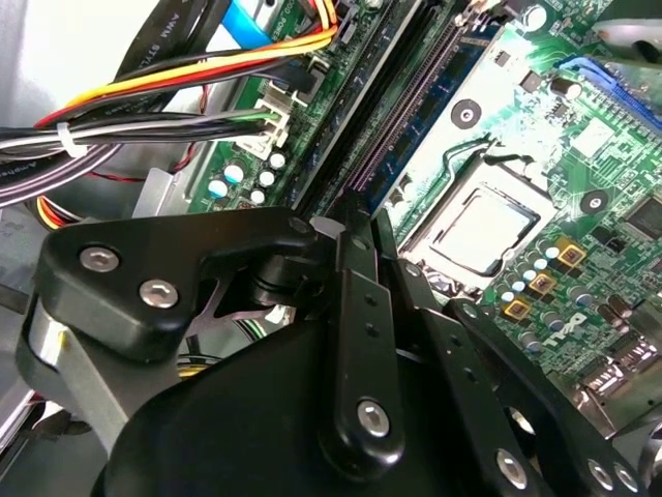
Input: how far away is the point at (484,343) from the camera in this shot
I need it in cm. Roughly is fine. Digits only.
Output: 11
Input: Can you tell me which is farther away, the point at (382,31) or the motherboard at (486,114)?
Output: motherboard at (486,114)
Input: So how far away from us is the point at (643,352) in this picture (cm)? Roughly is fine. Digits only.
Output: 22
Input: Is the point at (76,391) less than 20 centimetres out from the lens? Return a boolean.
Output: True
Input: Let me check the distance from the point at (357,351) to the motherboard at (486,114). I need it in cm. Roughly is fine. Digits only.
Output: 12
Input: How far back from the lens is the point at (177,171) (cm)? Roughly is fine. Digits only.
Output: 18
